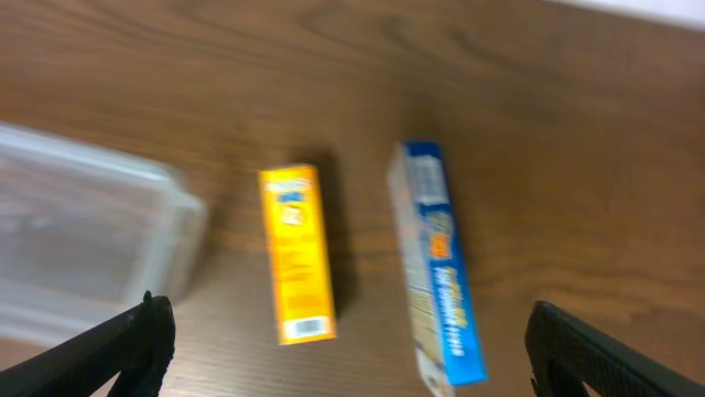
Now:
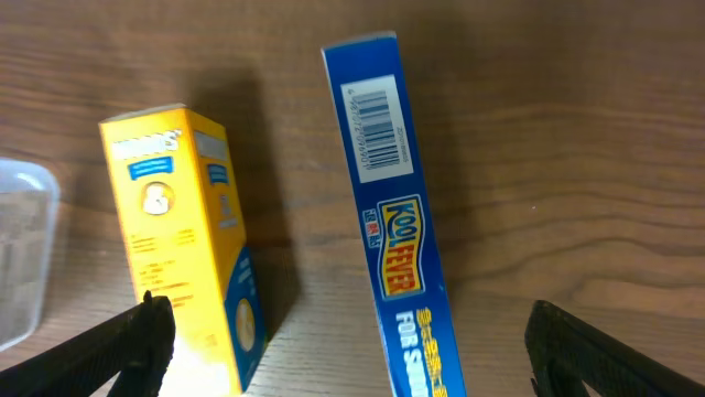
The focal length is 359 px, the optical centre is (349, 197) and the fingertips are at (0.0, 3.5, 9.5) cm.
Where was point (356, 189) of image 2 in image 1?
[417, 207]
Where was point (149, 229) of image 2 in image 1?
[286, 233]
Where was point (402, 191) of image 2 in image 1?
[440, 209]
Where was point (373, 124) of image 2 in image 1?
[426, 177]
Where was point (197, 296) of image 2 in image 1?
[315, 273]
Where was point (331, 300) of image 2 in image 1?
[376, 296]
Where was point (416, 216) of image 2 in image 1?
[449, 223]
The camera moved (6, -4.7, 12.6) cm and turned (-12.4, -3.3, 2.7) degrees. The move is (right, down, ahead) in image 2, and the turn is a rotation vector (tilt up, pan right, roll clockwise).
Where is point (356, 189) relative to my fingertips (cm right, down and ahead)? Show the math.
In image 1: (417, 207)
Lens distortion: small
Corrected for the turn = (417, 207) rotated by (12.4, 3.3, -2.7) degrees = (439, 124)
Disparity in x = 439 - 356 = 83 px
Pixels from centre = 439 - 349 = 90 px
Depth = (focal length × move right - pixels from centre × move ahead) / disparity = (359 × 6 - 90 × 12.6) / 83 = (2154 - 1134) / 83 = 1020 / 83 = 12.3 cm
Right of the camera = (x - centre x) × depth / focal length = (356 - 349) × 12.3 / 359 = 0.2 cm
Down from the camera = (y - centre y) × depth / focal length = (189 - 197) × 12.3 / 359 = -0.3 cm
Offset = (right, down, depth) - fingertips = (0.2, -0.3, 12.3) - (0.0, 3.5, 9.5) = (0.2, -3.8, 2.8) cm
Is that point where the fingertips would close? no
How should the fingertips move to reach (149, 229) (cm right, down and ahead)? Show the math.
In image 1: (286, 233)
Lens distortion: small
Corrected for the turn = (286, 233) rotated by (12.4, 3.3, -2.7) degrees = (307, 157)
Disparity in x = 307 - 149 = 158 px
Pixels from centre = 307 - 349 = -42 px
Depth = (focal length × move right - pixels from centre × move ahead) / disparity = (359 × 6 - (-42) × 12.6) / 158 = (2154 - (-529.2)) / 158 = 2683.2 / 158 = 17.0 cm
Right of the camera ≈ -9.6 cm
Down from the camera ≈ 1.6 cm
Offset = (right, down, depth) - fingertips = (-9.6, 1.6, 17.0) - (0.0, 3.5, 9.5) = (-9.6, -1.9, 7.5) cm
Is that point where the fingertips would close? no
